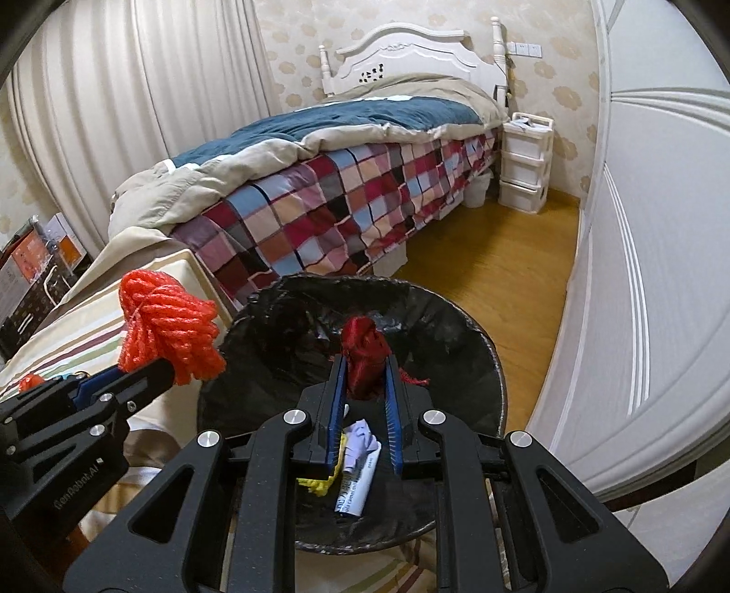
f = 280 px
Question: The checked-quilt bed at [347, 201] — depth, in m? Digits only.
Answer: 0.68

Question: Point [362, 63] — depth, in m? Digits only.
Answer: 1.69

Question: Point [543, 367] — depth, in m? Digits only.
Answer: 0.75

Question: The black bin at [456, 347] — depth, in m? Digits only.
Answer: 0.25

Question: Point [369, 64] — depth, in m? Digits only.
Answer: 1.67

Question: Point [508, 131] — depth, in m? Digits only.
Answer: 1.22

